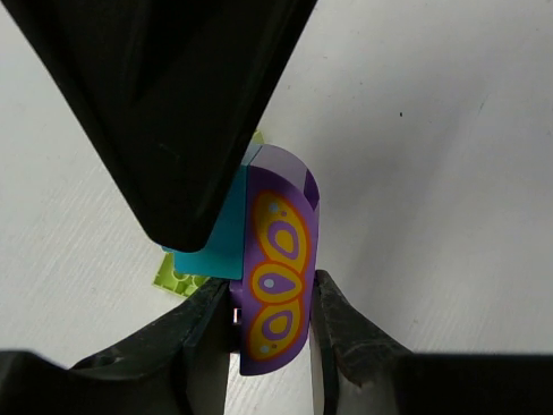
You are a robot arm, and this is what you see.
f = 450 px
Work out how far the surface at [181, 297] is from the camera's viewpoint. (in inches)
Around 12.7 inches

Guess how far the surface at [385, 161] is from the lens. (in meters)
Around 0.333 meters

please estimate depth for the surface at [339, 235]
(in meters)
Around 0.320 meters

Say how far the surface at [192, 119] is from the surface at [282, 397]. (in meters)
Around 0.251 meters

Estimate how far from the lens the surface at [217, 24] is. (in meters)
Around 0.079 meters

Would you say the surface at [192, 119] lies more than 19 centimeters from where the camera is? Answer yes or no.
No

